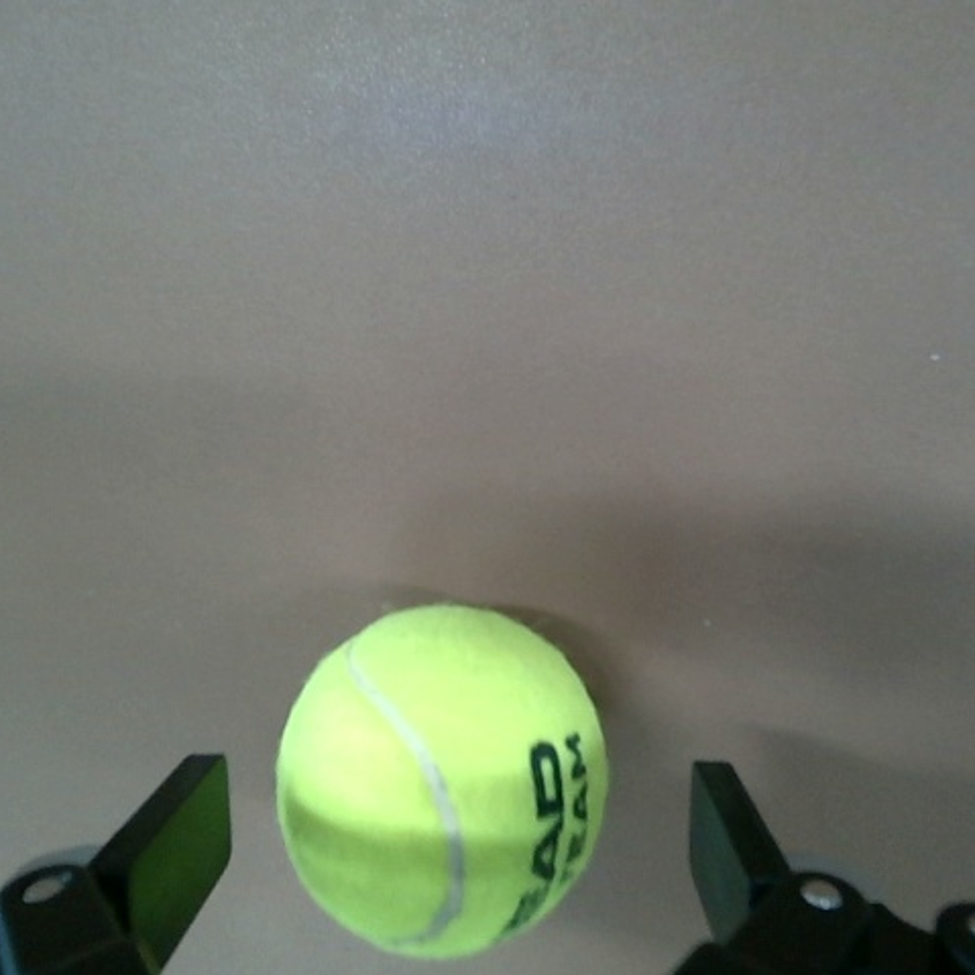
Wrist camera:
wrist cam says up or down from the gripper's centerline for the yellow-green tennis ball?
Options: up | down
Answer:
up
